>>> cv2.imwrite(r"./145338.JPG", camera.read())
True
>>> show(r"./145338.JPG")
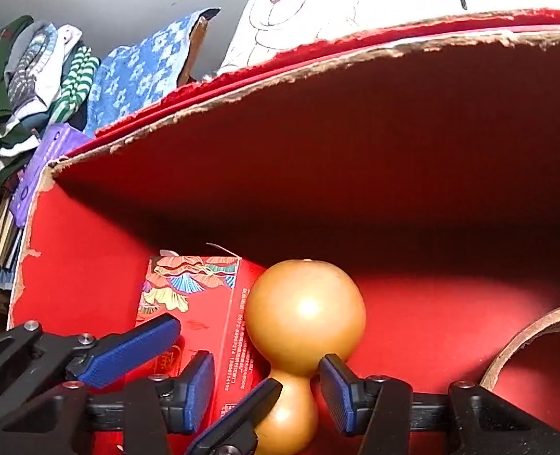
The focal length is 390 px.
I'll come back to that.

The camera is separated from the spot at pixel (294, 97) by 11 centimetres.
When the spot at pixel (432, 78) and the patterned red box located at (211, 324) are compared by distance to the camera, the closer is the spot at pixel (432, 78).
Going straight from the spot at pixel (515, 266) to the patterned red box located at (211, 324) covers 16 centimetres.
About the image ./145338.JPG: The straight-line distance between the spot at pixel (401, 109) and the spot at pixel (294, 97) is 3 centimetres.
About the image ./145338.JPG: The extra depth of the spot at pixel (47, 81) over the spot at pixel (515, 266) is 32 centimetres.
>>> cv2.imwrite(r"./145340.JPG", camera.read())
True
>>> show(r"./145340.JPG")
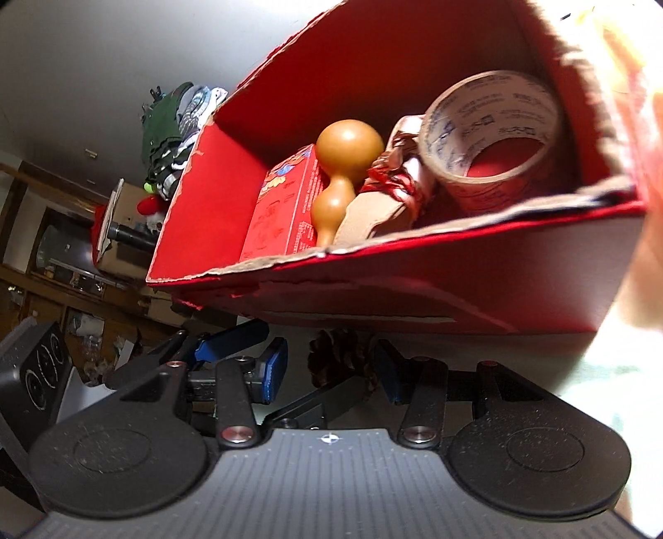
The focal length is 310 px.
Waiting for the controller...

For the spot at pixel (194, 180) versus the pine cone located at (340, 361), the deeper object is the spot at pixel (194, 180).
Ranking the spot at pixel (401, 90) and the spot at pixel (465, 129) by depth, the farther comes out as the spot at pixel (401, 90).
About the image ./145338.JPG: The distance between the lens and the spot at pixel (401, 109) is 11 centimetres.
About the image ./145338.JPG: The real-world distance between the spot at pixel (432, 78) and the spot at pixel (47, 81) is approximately 58 centimetres.
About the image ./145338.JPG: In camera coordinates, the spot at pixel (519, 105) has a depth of 9 centimetres.
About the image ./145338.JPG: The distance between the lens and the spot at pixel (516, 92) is 9 centimetres.
